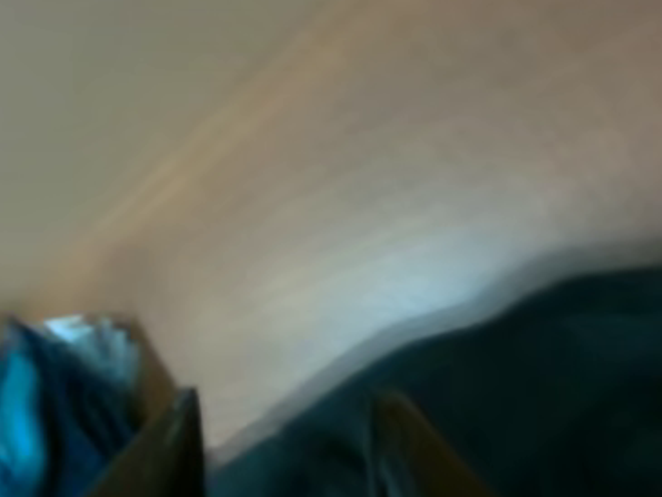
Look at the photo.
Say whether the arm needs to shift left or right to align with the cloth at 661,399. right
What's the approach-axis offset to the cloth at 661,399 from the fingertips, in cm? 7.5 centimetres
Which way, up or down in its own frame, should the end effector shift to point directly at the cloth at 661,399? down
